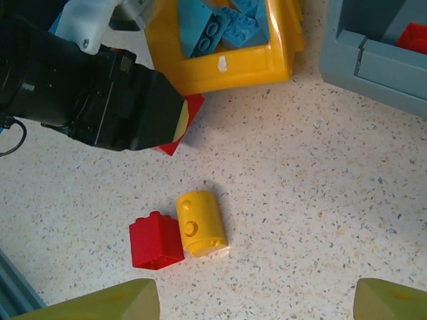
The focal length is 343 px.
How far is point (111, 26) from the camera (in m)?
0.246
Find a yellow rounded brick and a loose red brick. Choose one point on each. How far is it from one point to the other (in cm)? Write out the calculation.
Yellow rounded brick: pixel (201, 224), depth: about 27.7 cm
Loose red brick: pixel (155, 243), depth: about 28.4 cm
Difference across the image: about 4.3 cm
Depth difference = 28.4 - 27.7 = 0.7 cm
Total distance = sqrt(difference across the image^2 + depth difference^2) = sqrt(4.3^2 + 0.7^2) = 4.4 cm
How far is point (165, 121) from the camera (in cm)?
25.7
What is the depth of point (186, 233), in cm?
27.4
